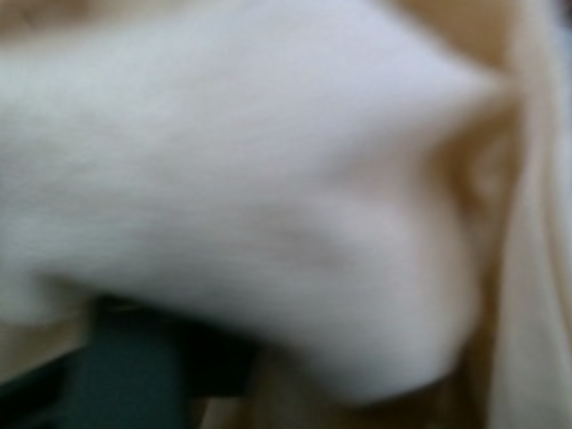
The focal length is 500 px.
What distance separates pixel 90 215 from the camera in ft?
0.248

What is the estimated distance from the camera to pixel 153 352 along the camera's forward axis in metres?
0.068

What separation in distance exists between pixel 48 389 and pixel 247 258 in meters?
0.034

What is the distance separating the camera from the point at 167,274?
0.074 meters

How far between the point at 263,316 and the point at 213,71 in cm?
3.9

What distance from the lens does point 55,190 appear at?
7.7 cm

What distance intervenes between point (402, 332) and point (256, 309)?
2.2 cm

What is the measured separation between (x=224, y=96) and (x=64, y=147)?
0.080 ft

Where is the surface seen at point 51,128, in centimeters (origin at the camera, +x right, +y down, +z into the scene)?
(-3.5, -1.3, 7.8)

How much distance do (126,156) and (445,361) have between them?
57mm

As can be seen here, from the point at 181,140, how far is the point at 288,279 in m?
0.026

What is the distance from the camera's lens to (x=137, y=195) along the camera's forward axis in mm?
74

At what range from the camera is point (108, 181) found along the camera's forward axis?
2.95 inches

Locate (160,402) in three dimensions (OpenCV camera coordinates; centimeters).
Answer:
(-1.5, 2.2, 6.1)

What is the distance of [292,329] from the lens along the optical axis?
74mm

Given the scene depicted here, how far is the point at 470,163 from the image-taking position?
81 millimetres

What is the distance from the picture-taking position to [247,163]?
0.074 metres

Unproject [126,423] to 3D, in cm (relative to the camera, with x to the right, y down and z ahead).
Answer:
(-1.8, 2.4, 6.0)
